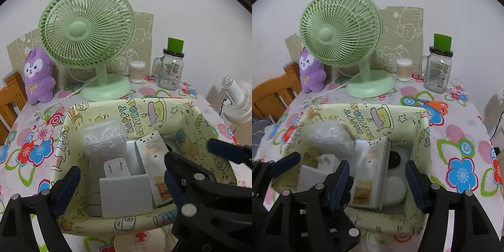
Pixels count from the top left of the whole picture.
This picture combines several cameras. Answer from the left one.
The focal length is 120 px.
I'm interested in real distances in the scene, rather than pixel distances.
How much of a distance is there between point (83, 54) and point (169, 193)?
11.28 inches

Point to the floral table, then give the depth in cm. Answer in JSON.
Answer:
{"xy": [29, 135], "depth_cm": 24.7}

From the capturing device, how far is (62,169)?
0.10m

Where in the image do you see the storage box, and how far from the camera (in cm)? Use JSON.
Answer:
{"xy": [194, 124], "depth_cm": 16.5}

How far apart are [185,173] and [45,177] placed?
23.3cm

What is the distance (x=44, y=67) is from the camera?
0.29 meters

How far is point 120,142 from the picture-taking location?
165mm

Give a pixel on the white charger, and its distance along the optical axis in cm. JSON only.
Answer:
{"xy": [126, 194], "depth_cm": 9.1}

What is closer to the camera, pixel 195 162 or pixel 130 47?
pixel 195 162

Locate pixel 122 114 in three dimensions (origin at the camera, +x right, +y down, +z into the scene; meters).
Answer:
(-0.005, -0.017, 0.175)

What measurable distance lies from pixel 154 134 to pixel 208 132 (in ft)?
0.30

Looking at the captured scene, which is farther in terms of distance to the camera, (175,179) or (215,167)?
(215,167)

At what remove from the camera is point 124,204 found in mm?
85

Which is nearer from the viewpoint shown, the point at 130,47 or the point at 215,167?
the point at 215,167

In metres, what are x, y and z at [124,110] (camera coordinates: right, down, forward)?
(-0.002, -0.023, 0.172)

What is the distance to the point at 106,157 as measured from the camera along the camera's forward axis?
16.8cm

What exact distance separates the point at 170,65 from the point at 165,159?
0.34 meters

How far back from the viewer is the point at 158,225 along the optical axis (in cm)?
6.3

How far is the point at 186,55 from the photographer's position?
437mm

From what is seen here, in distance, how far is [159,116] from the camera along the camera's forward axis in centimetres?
18.8
